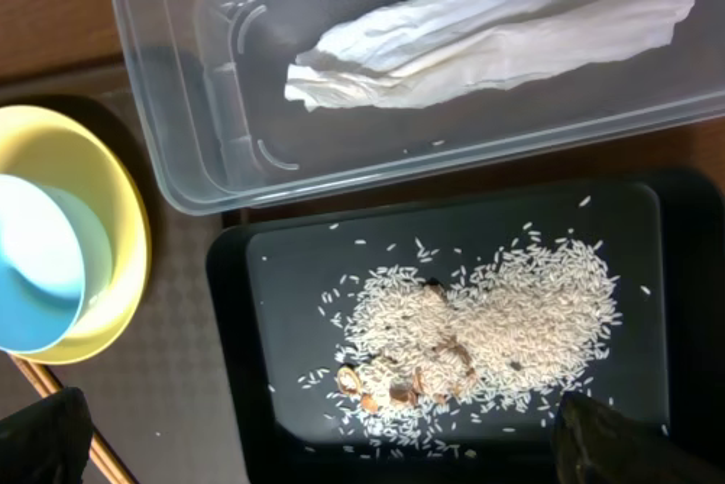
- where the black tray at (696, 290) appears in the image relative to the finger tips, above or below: above
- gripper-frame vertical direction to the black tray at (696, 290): down
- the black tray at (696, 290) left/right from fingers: 0.203 m right
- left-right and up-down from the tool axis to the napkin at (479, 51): 0.085 m right / 0.068 m up
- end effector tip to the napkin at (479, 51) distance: 0.225 m
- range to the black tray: 0.249 m
